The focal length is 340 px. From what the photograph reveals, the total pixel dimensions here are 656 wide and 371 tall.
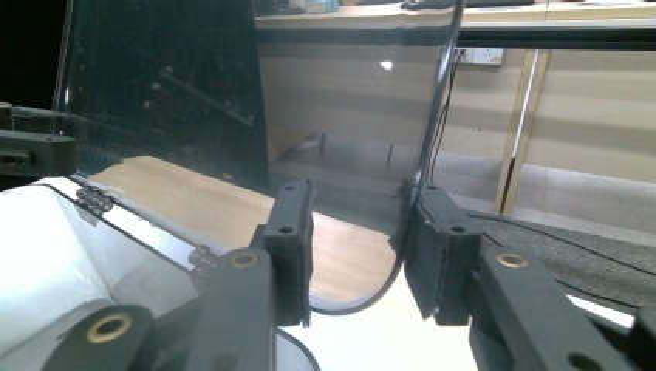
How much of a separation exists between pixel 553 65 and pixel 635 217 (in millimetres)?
728

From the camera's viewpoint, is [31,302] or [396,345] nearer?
[396,345]

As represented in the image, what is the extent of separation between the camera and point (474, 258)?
7.0 cm

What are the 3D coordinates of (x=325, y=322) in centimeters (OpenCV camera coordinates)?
(-0.1, 8.8, 21.4)

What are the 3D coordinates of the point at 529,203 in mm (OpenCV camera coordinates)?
(843, 77, 1391)

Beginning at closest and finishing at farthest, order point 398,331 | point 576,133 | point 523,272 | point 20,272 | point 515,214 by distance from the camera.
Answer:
point 523,272 < point 398,331 < point 20,272 < point 576,133 < point 515,214

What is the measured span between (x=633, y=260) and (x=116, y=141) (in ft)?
4.851

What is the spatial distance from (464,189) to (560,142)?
18.35 inches

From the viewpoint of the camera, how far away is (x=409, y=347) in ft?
0.641

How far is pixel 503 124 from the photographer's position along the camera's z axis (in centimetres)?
115.4

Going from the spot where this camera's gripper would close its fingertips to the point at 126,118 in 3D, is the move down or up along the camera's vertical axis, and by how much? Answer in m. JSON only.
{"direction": "up", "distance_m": 0.043}

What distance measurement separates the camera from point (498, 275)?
0.061 m

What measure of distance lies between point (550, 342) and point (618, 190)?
70.32 inches

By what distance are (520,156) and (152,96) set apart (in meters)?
1.280

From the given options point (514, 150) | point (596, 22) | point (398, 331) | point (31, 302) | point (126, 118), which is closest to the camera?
point (126, 118)

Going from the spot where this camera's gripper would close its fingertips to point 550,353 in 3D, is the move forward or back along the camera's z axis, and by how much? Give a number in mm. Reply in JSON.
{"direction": "back", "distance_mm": 67}

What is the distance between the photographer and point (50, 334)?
0.729 ft

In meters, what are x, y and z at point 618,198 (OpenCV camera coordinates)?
(1.180, 0.056, 1.354)

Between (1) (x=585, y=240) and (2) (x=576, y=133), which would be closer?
(2) (x=576, y=133)

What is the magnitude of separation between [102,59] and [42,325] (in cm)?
18.6

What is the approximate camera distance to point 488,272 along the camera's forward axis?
0.063m

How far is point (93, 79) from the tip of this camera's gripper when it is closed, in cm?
17.4

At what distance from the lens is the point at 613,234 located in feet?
3.946

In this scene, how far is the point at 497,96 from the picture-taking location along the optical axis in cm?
111.3

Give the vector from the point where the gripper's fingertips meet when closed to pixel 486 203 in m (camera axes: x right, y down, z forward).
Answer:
(0.666, 0.072, 1.307)

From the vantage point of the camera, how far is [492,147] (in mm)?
1216

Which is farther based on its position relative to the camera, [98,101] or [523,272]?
[98,101]
